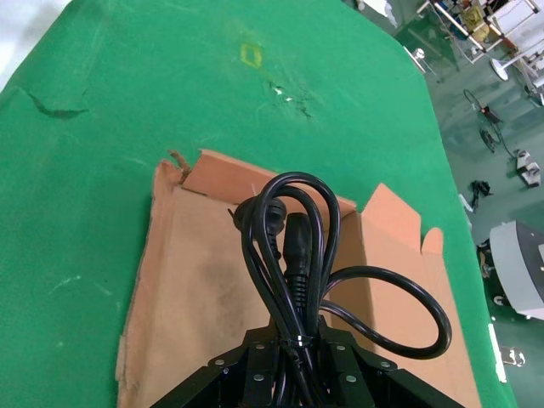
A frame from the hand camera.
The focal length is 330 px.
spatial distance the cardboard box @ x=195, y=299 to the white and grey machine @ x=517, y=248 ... 216 cm
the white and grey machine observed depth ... 187 cm
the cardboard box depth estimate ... 28 cm
